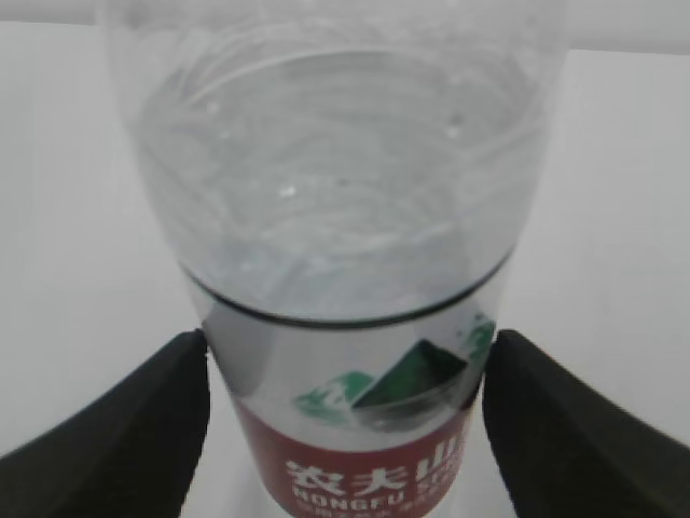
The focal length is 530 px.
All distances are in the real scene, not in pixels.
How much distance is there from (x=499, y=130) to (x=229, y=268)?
182mm

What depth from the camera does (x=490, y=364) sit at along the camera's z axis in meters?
0.114

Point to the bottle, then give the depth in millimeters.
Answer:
(335, 433), 98 millimeters

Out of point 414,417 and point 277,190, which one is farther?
point 277,190

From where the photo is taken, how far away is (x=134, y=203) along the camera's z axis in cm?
28.7

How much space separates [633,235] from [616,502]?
21.3 cm

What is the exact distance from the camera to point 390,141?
31.7cm

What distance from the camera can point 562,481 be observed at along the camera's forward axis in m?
0.083

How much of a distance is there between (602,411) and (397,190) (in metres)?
0.209

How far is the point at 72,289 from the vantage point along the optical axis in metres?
0.245

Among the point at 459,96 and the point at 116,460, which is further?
the point at 459,96

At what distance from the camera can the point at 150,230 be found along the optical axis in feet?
0.891

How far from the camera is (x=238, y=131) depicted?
1.088ft

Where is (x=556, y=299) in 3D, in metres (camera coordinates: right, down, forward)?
(0.090, 0.026, 0.230)

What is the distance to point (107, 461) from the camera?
0.073 m

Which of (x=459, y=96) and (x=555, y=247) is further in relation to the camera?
(x=459, y=96)

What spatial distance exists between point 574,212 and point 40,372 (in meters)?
0.253

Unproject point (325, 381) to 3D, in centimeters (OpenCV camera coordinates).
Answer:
(-0.4, 2.3, 8.6)
